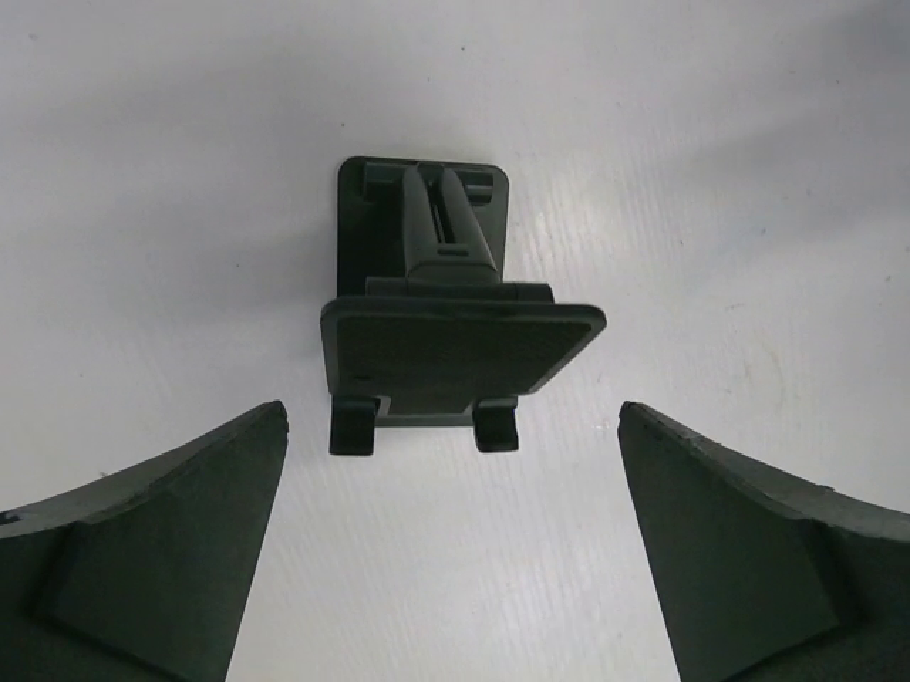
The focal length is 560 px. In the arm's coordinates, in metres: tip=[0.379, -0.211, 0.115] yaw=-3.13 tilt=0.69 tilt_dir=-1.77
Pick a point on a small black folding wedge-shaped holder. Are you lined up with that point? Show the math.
Small black folding wedge-shaped holder: pixel (450, 334)
Spot straight below the gripper: (440, 389)
Gap right in the picture ≈ -0.003 m
Gap up in the picture ≈ 0.024 m
Picture right, in the arm's axes = (cos(yaw), sin(yaw)) = (cos(-3.13), sin(-3.13)) = (-1.000, -0.012)
Picture up, in the arm's axes = (-sin(yaw), cos(yaw)) = (0.012, -1.000)
Move = gap right · picture right + gap up · picture up = -0.003 · (-1.000, -0.012) + 0.024 · (0.012, -1.000) = (0.003, -0.024) m
Goal = tip + move = (0.379, -0.211) + (0.003, -0.024) = (0.382, -0.235) m
Length of the move = √(0.003² + (-0.024)²) = 0.024 m
Lined up (within 0.02 m)? 0.024 ≥ 0.02, so no
